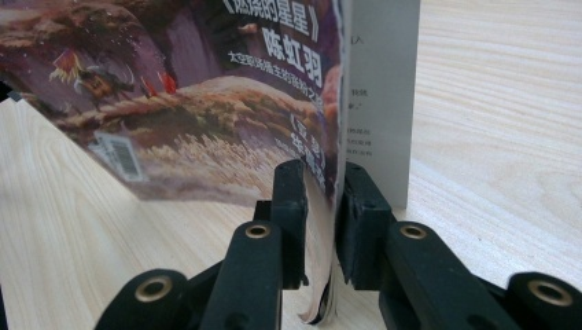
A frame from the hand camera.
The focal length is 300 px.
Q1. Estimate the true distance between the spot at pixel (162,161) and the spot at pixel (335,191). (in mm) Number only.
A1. 127

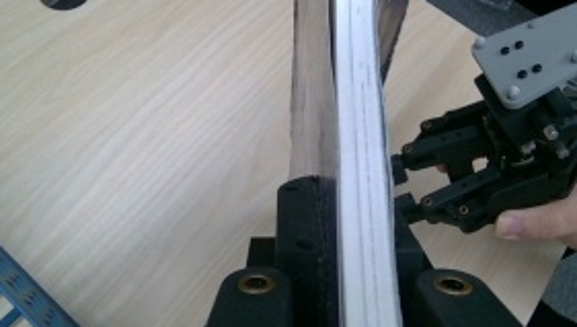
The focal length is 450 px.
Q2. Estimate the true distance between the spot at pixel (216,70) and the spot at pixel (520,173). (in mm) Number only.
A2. 277

